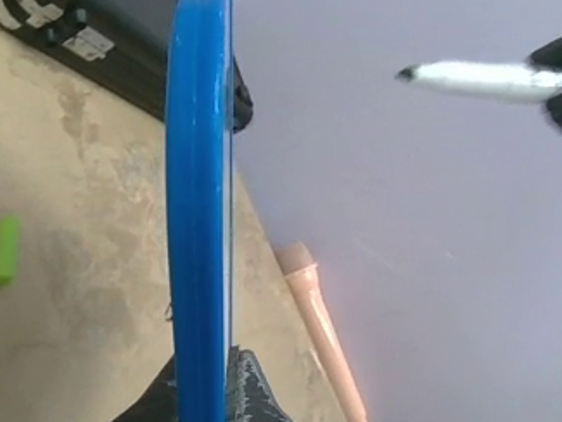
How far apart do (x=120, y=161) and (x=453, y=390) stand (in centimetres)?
44.9

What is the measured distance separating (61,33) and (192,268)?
17.34 inches

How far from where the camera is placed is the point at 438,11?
28.93 inches

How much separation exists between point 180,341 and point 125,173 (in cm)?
46.1

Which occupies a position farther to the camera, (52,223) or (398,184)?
(398,184)

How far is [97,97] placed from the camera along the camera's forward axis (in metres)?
0.534

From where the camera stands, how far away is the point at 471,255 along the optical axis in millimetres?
730

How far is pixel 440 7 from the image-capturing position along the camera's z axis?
734mm

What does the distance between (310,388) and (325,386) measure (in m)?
0.045

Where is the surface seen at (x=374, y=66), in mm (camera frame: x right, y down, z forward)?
(102, -158, 757)

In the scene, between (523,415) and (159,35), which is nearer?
(159,35)

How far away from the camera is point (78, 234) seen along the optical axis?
42.9 centimetres

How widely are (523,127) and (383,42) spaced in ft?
0.574

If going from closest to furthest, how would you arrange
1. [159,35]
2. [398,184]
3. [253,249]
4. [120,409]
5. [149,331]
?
[120,409], [149,331], [159,35], [253,249], [398,184]

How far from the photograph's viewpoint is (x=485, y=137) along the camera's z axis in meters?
0.723

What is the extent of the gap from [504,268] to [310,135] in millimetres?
258

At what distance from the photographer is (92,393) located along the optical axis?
1.219 ft

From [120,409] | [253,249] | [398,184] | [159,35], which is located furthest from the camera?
[398,184]

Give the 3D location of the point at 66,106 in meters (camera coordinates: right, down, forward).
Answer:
(-0.155, -0.075, 0.485)

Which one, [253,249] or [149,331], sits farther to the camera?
[253,249]

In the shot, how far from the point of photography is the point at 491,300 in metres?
0.724

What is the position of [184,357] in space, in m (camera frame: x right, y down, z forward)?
(-0.011, 0.017, 0.076)

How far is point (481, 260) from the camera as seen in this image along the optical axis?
72.6cm
